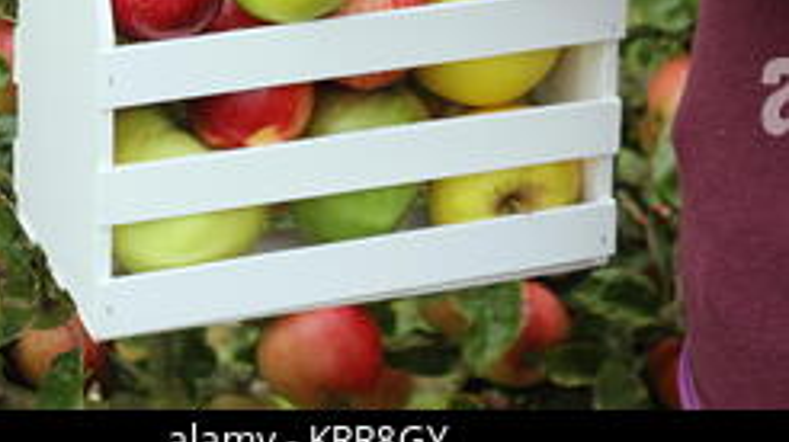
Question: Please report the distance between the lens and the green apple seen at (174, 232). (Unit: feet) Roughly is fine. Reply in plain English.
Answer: Close to 5 feet.

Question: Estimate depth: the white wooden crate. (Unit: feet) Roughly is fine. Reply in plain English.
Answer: Estimated at 5 feet.

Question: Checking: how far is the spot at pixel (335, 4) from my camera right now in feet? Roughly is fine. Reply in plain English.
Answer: Approximately 5 feet.

